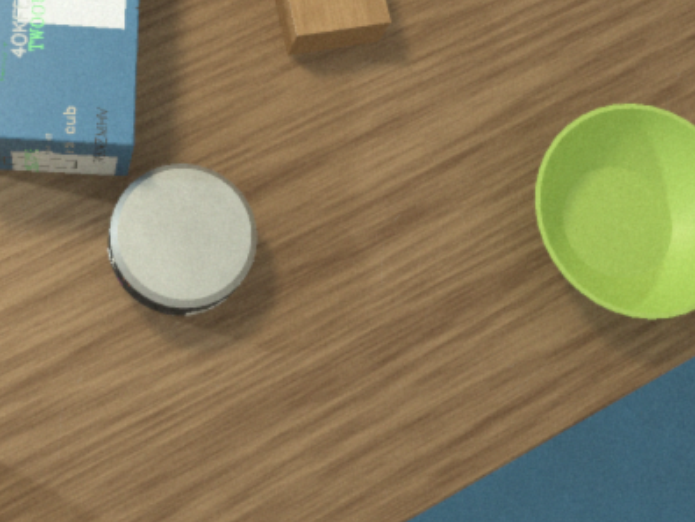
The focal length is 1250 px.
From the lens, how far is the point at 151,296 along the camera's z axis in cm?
69.9

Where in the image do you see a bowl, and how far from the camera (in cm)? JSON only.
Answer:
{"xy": [641, 211], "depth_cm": 81.0}

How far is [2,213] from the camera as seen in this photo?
721mm

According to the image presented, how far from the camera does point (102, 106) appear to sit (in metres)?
0.683

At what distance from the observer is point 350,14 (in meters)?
0.762

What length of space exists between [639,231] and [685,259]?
3.2 cm

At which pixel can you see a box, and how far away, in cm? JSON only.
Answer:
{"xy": [53, 20], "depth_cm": 68.6}

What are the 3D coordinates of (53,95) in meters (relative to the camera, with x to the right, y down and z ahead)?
(-0.162, -0.091, 0.677)

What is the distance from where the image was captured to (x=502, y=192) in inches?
31.34

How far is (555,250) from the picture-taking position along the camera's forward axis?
2.535 feet

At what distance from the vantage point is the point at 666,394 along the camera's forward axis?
61.59 inches

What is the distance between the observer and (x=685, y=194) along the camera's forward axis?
2.659ft

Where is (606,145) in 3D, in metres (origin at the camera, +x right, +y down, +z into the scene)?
(0.161, -0.073, 0.804)
